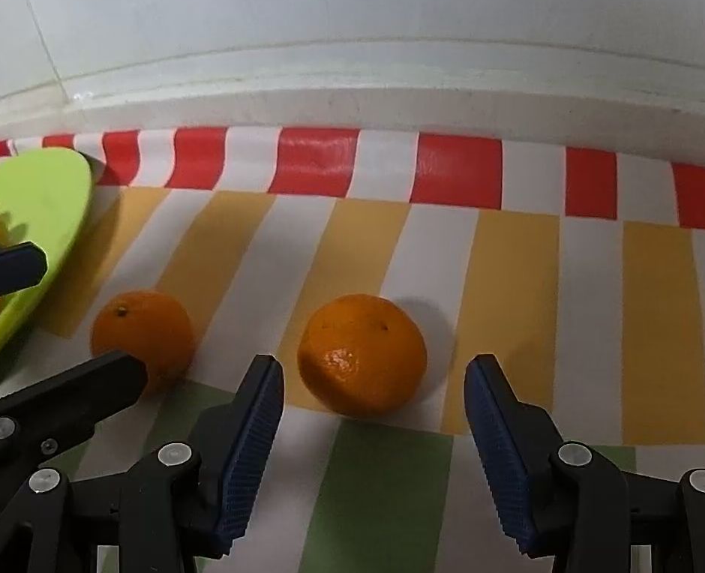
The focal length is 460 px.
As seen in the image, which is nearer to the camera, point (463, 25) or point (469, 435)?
point (469, 435)

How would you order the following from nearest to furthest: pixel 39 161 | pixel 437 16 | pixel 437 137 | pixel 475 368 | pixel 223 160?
pixel 475 368, pixel 437 16, pixel 437 137, pixel 223 160, pixel 39 161

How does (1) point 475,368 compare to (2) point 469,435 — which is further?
(2) point 469,435

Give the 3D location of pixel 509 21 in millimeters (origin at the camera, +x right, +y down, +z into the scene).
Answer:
(73, -122, 181)

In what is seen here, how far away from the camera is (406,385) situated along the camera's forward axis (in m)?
0.14

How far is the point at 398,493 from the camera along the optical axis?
0.14m

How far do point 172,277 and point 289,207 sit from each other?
0.221 feet

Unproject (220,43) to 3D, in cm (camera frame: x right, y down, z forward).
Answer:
(-7.5, -13.3, 22.3)

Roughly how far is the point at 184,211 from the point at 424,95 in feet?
0.46

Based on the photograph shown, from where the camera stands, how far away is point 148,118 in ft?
0.84

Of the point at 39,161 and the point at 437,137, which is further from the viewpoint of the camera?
the point at 39,161

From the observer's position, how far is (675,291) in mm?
161

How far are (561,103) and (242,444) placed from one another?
19.8 cm

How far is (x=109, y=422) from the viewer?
6.41 inches

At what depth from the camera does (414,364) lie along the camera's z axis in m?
0.14

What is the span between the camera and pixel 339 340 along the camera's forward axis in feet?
0.45

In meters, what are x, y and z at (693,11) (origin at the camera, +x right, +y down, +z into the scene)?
(0.160, -0.125, 0.143)

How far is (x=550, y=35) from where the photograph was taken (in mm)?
180

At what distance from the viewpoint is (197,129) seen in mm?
250

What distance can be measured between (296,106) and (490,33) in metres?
0.11

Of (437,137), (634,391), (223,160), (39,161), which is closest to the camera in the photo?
(634,391)

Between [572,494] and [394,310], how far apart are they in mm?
84
